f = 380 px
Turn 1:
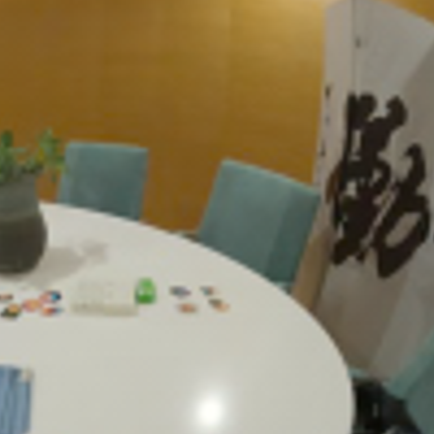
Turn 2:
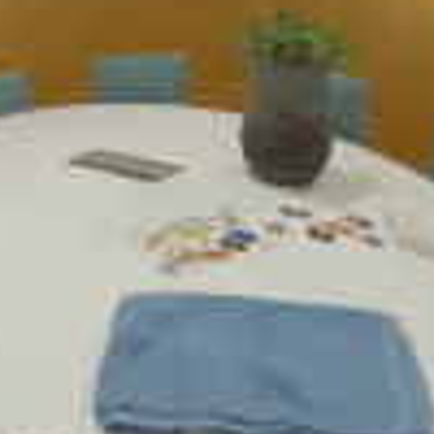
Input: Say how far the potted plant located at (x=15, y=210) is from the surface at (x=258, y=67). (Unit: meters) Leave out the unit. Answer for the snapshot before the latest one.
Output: 2.27
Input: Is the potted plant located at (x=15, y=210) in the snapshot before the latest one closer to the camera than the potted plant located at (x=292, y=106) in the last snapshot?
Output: nope
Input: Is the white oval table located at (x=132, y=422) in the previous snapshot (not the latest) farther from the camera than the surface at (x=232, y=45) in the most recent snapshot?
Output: nope
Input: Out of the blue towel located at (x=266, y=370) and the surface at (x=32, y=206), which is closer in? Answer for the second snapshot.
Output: blue towel located at (x=266, y=370)
